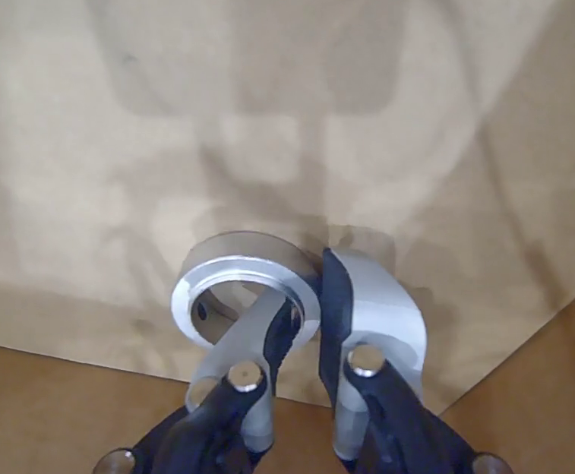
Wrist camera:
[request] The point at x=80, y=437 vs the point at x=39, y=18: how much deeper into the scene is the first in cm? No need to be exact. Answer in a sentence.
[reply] I'd say 5 cm.
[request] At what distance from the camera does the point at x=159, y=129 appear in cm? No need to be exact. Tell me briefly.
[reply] About 10 cm.
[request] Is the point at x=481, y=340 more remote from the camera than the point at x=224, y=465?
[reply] Yes
